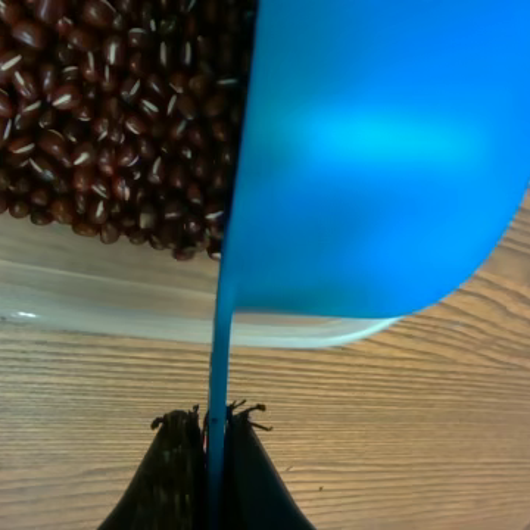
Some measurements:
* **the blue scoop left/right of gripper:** right
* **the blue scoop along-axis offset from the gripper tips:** 0.8in
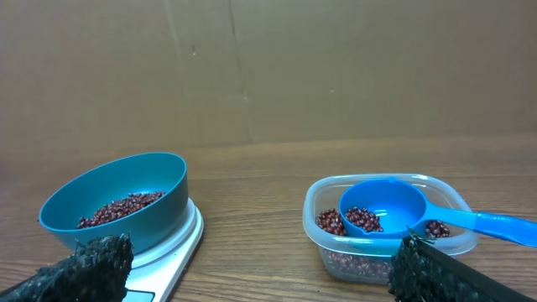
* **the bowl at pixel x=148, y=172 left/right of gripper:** left
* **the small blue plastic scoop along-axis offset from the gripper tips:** 7.7in
